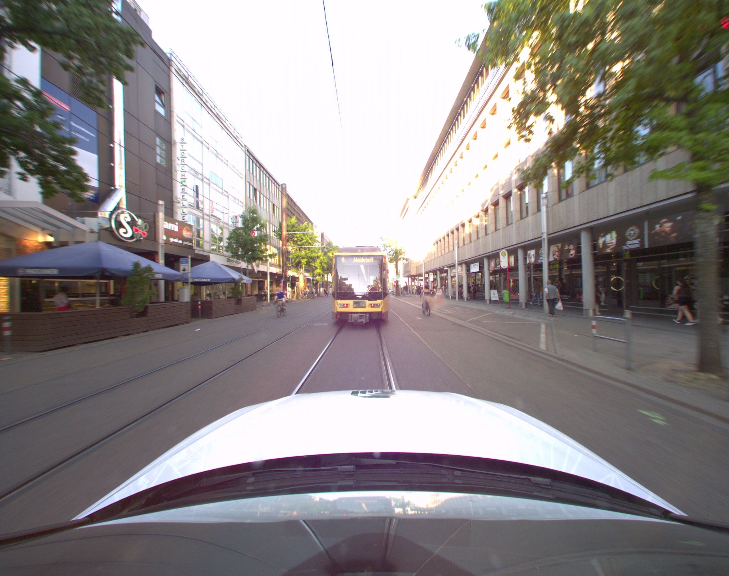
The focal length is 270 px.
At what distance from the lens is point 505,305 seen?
19.0 meters

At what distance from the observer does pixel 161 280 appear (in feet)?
41.6

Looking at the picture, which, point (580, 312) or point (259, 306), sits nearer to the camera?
point (580, 312)

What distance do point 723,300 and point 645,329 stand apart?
14.3 ft

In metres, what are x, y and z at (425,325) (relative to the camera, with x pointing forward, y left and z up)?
(11.35, -2.34, -1.62)

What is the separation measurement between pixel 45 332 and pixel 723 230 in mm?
18144

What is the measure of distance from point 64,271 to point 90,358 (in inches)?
173

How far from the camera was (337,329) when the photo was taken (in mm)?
10460

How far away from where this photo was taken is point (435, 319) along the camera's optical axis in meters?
13.6

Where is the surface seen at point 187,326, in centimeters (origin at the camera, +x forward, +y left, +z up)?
(1201, 801, -173)

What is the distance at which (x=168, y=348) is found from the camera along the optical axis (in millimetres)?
7559

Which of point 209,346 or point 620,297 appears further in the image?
point 620,297

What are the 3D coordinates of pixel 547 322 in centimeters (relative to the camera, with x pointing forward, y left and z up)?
(1113, -725, -144)

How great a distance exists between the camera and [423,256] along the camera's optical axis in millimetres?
45899

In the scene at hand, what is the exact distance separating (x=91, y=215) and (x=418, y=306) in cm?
2076

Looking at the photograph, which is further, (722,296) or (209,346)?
(722,296)

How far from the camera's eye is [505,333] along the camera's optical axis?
30.7 feet

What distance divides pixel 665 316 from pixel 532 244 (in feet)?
22.6

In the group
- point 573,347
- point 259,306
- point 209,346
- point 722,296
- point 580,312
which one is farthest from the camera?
point 259,306

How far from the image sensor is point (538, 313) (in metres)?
13.3

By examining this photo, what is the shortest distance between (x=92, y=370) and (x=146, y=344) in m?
2.82

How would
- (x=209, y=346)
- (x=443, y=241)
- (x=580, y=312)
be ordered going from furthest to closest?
(x=443, y=241)
(x=580, y=312)
(x=209, y=346)

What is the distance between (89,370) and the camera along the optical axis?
17.8 feet
